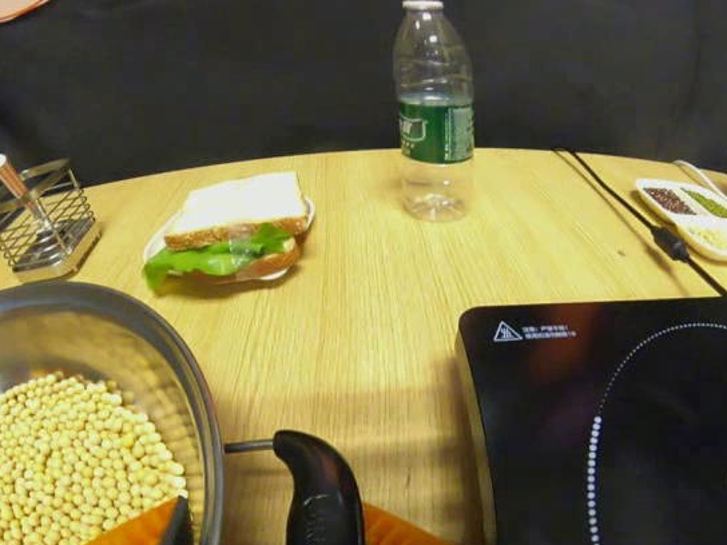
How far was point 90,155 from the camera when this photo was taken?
2.058 feet

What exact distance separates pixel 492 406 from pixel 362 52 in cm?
65.5

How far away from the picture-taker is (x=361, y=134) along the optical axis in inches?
28.35

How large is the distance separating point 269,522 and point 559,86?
2.357ft

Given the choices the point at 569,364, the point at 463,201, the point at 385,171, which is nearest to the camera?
the point at 569,364

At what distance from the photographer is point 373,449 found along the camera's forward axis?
20.8 centimetres

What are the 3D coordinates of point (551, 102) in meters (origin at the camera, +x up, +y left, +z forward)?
(0.309, -0.311, 0.602)

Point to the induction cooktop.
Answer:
(652, 454)

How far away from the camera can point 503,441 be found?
0.16 m

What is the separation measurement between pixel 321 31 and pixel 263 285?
0.52 metres

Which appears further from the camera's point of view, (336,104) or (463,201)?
(336,104)

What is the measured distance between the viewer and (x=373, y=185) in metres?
0.49

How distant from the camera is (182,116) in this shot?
24.84 inches

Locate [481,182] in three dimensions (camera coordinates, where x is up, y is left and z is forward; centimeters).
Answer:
(12.0, -14.0, 48.8)

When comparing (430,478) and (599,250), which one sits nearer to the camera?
(430,478)

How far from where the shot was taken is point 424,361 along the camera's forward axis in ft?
0.86

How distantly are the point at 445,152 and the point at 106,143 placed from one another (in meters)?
0.57

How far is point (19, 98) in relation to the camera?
1.707ft
